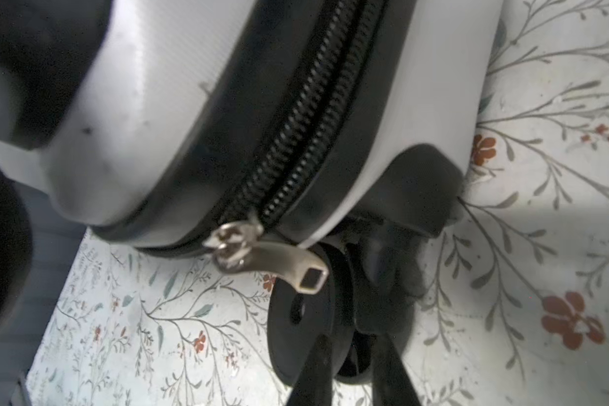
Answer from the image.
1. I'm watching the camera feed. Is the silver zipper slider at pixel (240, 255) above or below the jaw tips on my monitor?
above
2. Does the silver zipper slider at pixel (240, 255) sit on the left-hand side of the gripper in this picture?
yes
